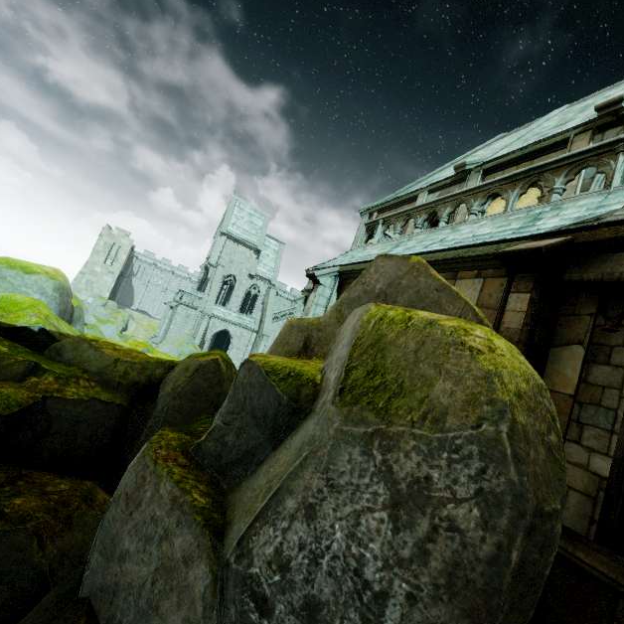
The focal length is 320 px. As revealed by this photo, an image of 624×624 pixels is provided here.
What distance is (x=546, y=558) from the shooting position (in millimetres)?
1849

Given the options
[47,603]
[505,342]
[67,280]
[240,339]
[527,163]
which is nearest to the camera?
[505,342]

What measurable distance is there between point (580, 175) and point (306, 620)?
37.2 ft

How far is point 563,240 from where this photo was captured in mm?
4731

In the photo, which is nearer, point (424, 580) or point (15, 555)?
point (424, 580)

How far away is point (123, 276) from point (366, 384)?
70169mm

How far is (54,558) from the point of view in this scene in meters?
4.00

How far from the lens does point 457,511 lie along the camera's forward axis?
1.94m

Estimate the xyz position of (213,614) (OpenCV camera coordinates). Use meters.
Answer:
(-0.73, 2.23, 2.34)

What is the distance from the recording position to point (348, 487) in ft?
7.32

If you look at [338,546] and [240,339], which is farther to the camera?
[240,339]

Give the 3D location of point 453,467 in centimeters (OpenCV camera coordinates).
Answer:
(89, 98, 200)

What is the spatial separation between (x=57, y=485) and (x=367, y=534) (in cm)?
495

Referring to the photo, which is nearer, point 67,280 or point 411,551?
point 411,551

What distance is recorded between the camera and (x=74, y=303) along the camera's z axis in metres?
12.2

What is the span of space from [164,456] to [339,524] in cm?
211

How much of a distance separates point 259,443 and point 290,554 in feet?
3.72

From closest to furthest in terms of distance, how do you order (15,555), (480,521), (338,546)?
(480,521), (338,546), (15,555)

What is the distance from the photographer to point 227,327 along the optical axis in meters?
38.8

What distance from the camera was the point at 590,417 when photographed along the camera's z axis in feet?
13.9

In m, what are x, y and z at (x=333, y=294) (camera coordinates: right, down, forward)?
(0.73, -0.60, 10.95)

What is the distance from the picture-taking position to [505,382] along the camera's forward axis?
2190mm

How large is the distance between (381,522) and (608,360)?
14.0ft
